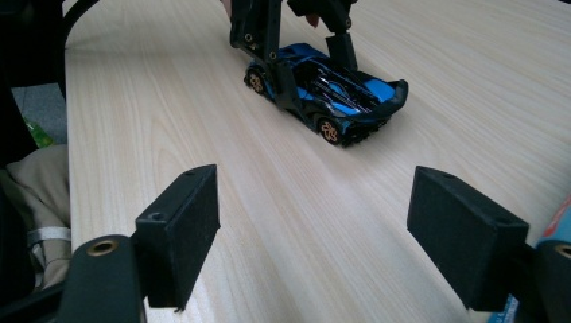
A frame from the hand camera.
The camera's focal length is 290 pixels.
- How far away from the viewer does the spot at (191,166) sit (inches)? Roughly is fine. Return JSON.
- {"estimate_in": 9}
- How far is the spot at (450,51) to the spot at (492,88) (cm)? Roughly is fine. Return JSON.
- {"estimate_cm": 7}
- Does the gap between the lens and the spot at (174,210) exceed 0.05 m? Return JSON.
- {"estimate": true}
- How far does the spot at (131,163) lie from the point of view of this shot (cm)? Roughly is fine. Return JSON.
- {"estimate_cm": 22}
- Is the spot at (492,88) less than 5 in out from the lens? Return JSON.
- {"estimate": false}
